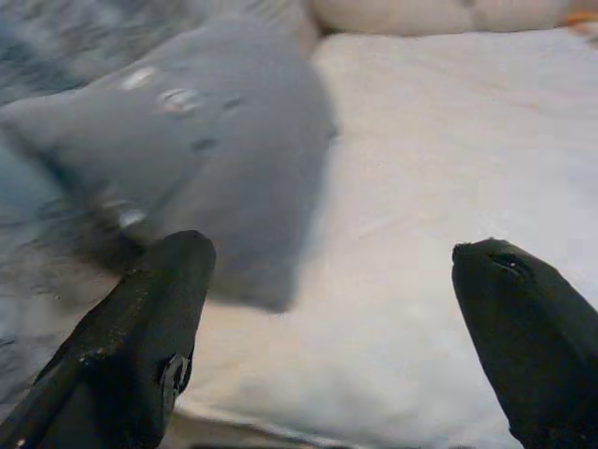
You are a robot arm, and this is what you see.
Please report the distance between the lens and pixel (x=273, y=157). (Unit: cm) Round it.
About 36 cm.

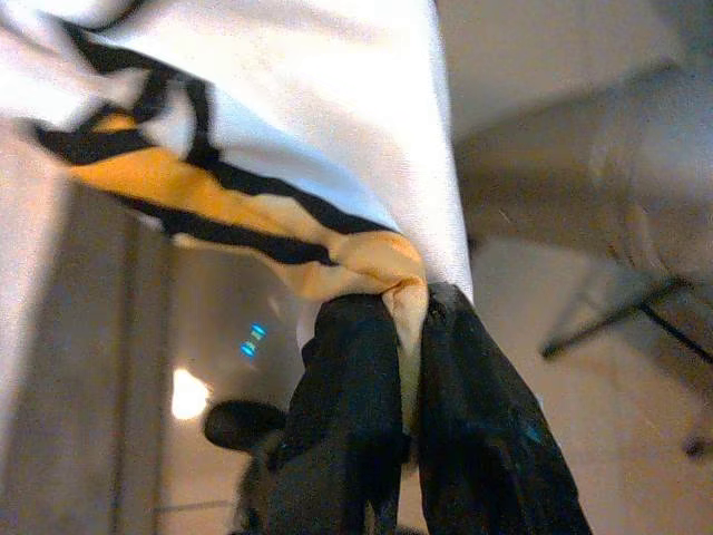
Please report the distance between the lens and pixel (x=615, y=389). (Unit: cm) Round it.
About 88 cm.

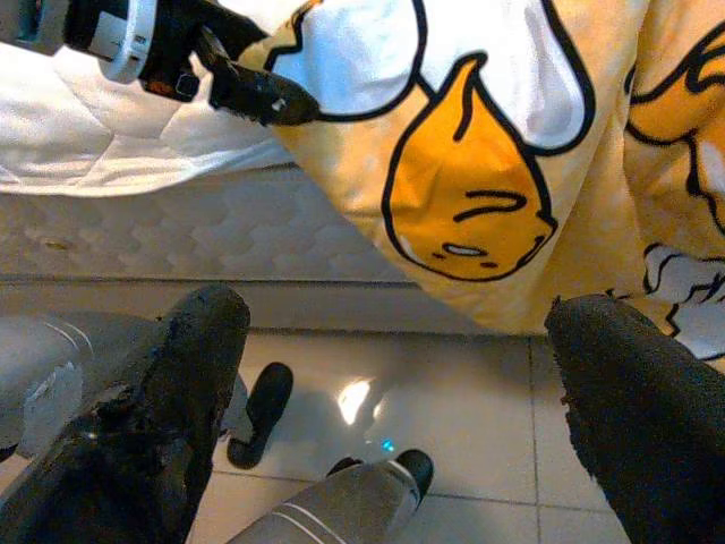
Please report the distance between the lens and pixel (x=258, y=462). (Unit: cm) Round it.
About 76 cm.

